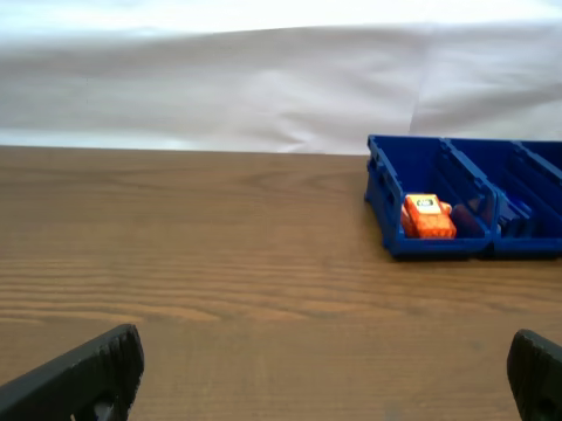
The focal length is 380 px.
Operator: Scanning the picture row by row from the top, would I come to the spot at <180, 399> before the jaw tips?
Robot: no
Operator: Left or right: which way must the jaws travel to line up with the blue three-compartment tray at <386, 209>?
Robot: right
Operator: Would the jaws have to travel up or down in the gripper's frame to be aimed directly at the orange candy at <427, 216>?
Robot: down
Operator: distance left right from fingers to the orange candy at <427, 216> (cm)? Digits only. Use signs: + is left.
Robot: -9.6
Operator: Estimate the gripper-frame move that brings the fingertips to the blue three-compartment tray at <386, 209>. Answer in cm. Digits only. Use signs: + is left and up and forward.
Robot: (-5.5, -10.6, 29.7)
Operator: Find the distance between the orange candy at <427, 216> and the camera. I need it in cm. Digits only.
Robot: 39.2
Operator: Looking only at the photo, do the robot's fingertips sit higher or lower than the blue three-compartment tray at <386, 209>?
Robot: lower
